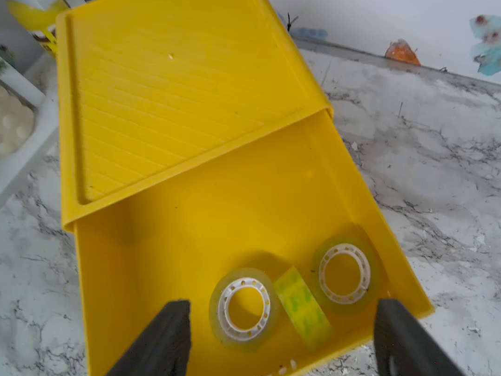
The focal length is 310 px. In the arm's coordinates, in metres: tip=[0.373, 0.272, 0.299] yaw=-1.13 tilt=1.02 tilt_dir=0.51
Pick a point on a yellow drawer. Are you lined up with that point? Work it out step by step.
Yellow drawer: at (193, 234)
Where the gripper would land, going straight down: (295, 335)
Error right in the image: about -0.082 m
Error up in the image: about 0.066 m
Image right, in the arm's axes = (cos(yaw), sin(yaw)) = (cos(-1.13), sin(-1.13)) = (0.427, -0.904)
Image up, in the arm's axes = (-sin(yaw), cos(yaw)) = (0.904, 0.427)
Move = error right * image right + error up * image up = -0.082 * (0.427, -0.904) + 0.066 * (0.904, 0.427) = (0.025, 0.102) m
Goal = tip + move = (0.373, 0.272) + (0.025, 0.102) = (0.398, 0.374) m
Distance to move = sqrt(0.025^2 + 0.102^2) = 0.105 m
Lined up (within 0.02 m)? 0.105 >= 0.02, so no
